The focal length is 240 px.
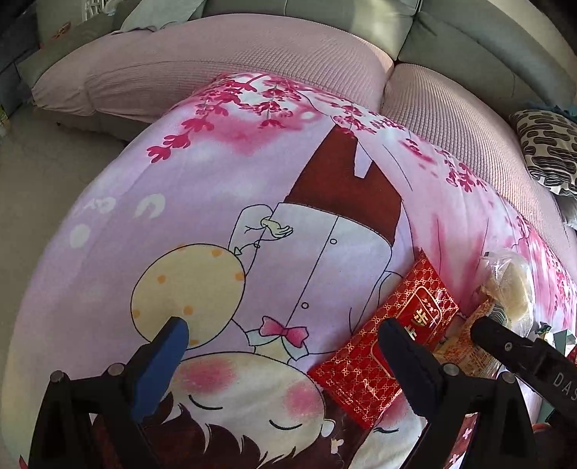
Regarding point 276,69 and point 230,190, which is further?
point 276,69

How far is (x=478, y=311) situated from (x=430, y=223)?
8.3 centimetres

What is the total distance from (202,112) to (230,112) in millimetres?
27

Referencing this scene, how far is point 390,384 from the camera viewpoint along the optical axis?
113mm

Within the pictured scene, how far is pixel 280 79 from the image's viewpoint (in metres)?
0.26

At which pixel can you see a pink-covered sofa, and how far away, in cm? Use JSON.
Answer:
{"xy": [225, 69], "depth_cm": 31.7}

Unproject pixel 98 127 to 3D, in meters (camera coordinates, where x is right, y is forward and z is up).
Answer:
(-0.584, 0.510, 0.354)

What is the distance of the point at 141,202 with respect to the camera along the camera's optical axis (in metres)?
0.14

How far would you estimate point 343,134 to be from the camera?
0.21 meters

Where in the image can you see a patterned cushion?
(557, 150)

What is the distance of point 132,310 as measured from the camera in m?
0.11

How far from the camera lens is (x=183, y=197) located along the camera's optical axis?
5.77 inches

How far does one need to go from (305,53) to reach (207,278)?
453mm

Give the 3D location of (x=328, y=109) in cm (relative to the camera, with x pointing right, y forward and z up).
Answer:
(4.4, 23.1, 13.7)

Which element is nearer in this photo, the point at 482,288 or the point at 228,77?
the point at 482,288

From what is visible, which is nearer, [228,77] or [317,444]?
[317,444]

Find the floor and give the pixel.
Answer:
(19, 181)

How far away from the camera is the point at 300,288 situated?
13.0 cm

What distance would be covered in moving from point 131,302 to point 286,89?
0.26 m

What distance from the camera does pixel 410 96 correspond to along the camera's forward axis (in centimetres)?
35.0
